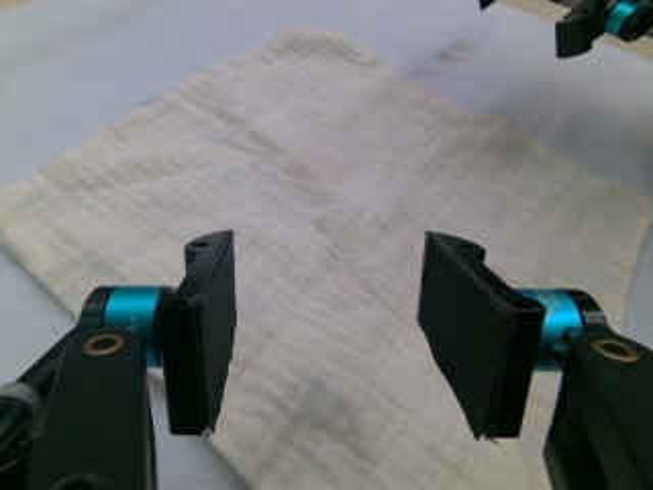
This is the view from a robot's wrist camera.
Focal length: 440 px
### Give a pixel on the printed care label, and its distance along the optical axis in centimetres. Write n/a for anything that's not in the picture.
n/a

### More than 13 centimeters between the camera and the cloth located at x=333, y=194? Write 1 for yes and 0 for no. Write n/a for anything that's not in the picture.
1

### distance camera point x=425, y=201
approx. 27.2 centimeters

